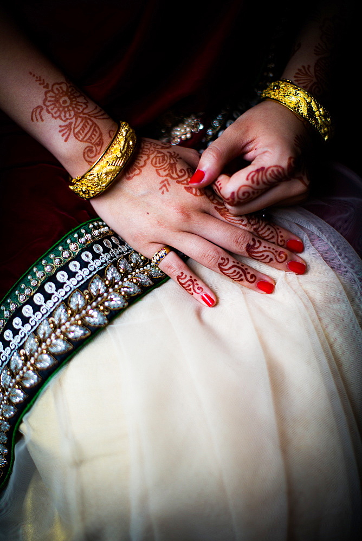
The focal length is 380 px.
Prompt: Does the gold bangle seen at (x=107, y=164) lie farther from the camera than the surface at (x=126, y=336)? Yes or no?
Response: Yes.

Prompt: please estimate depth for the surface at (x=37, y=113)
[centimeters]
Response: 28.3 cm.

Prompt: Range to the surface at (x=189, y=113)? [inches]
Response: 12.7 in.

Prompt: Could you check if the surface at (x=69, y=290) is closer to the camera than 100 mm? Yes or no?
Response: No.

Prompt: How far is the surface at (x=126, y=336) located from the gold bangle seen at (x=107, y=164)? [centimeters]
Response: 13.1 cm.

